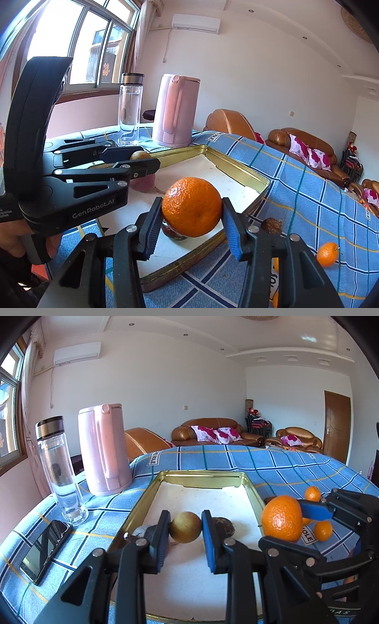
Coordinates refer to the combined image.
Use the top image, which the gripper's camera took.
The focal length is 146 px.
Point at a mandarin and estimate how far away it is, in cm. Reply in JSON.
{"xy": [192, 206], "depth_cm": 9.5}
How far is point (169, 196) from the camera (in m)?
0.103
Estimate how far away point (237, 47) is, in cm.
180.2
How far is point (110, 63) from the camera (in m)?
1.501
